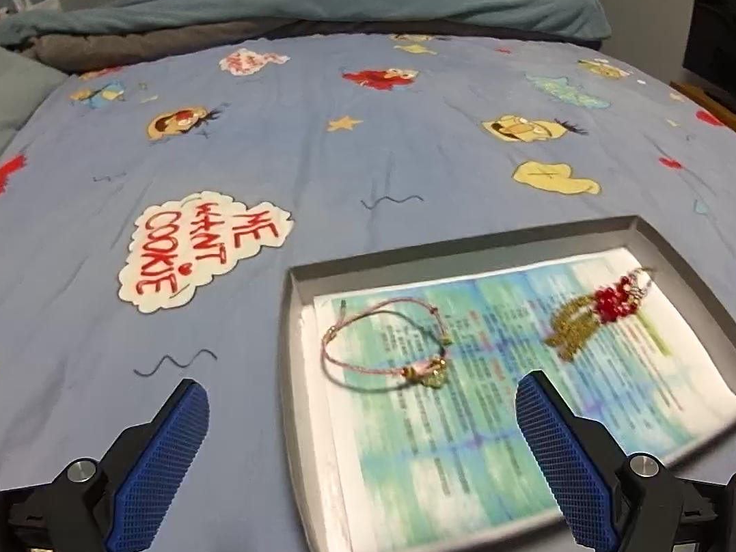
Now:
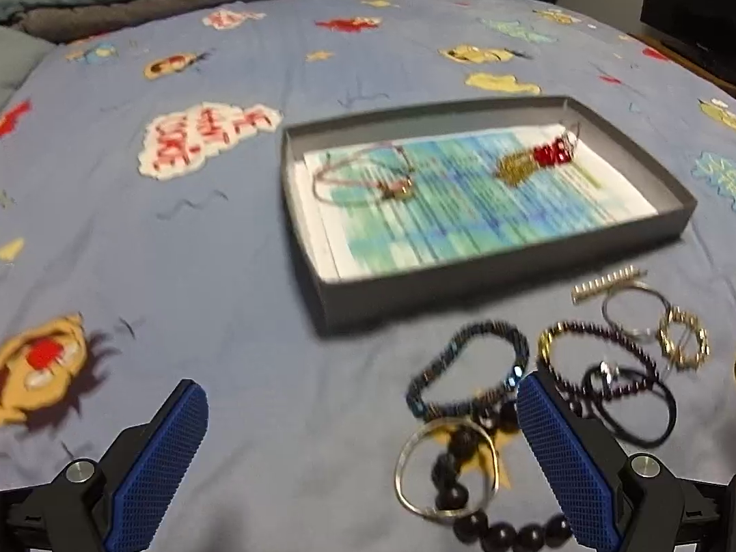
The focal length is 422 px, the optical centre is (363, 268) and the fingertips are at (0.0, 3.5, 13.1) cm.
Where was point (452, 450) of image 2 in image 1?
out of view
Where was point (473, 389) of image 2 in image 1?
out of view
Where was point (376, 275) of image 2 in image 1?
out of view
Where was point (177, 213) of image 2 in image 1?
[157, 372]
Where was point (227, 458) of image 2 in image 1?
out of view
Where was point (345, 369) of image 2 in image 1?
out of view
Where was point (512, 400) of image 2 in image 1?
out of view
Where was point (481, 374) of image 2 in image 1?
out of view
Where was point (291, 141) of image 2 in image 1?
[297, 285]
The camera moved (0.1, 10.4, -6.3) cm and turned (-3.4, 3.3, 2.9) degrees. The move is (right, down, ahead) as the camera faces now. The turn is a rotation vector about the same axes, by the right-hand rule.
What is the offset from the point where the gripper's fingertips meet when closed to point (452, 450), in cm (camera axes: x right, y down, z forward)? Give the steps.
In image 1: out of view, so can't triangulate
Estimated depth ≈ 17.5 cm
Right of the camera ≈ 4.0 cm
Down from the camera ≈ 8.3 cm
From the fingertips = (right, down, depth) - fingertips = (4.0, 8.3, 17.5) - (0.0, 3.5, 13.1) = (4.0, 4.8, 4.4) cm
Between the fingers? no
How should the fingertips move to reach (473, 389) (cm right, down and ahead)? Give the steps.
In image 1: out of view, so can't triangulate
Estimated depth ≈ 19.9 cm
Right of the camera ≈ 5.5 cm
Down from the camera ≈ 6.1 cm
From the fingertips = (right, down, depth) - fingertips = (5.5, 6.1, 19.9) - (0.0, 3.5, 13.1) = (5.5, 2.6, 6.8) cm
Between the fingers? no
